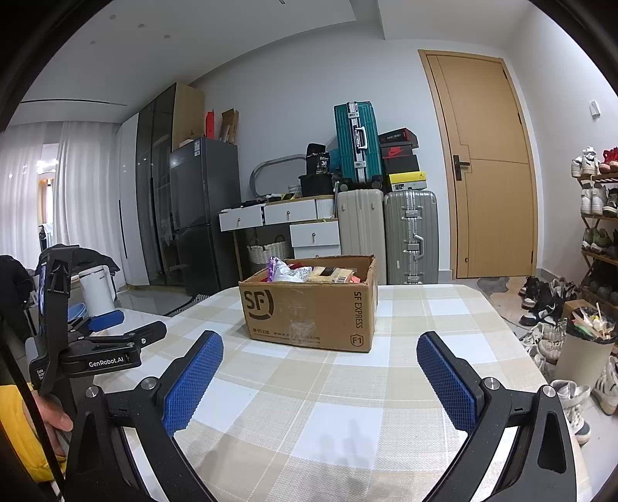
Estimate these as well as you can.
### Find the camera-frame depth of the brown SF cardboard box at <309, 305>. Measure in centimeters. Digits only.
34

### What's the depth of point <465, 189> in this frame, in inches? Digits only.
69

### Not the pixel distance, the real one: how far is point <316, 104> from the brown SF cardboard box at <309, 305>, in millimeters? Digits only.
2288

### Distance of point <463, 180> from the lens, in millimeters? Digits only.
1746

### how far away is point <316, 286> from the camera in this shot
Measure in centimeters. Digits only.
33

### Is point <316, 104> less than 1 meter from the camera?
no

